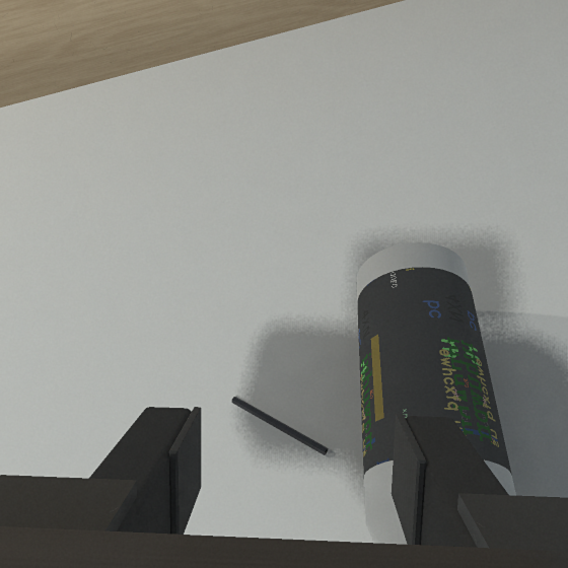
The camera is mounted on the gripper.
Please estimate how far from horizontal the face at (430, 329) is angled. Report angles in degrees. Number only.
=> 3
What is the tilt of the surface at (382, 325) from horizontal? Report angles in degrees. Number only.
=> 39
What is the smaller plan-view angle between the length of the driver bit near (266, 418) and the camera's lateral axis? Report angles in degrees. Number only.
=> 32
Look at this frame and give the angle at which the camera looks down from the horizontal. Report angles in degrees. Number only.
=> 51
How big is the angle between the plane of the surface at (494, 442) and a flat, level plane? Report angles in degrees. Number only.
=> 46
